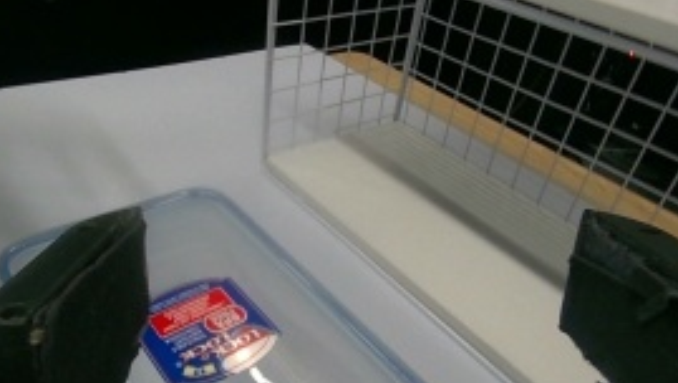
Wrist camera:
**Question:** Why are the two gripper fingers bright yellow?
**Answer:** The gripper fingers aren't yellow; they are black or very dark.

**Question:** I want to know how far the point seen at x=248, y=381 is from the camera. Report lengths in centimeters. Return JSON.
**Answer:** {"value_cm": 20.2}

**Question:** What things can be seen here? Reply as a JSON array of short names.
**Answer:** ["clear plastic container", "label", "wire mesh rack", "white table surface", "gripper fingers"]

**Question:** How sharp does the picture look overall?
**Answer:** Somewhat soft and low-resolution

